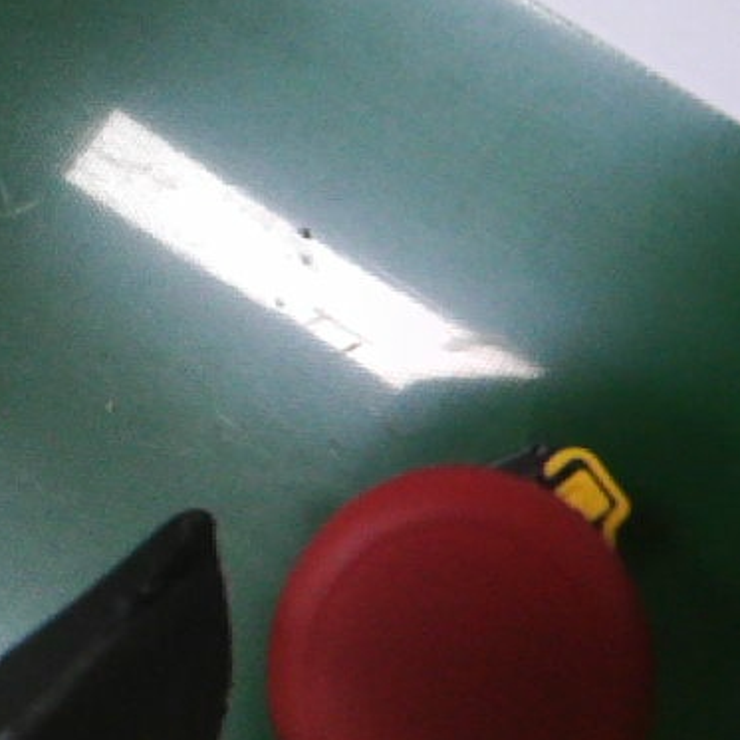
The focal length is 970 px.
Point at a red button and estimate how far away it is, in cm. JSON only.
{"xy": [461, 661], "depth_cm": 10.5}
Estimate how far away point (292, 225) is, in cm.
17.7
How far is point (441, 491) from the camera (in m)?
0.11
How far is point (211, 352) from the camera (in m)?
0.17
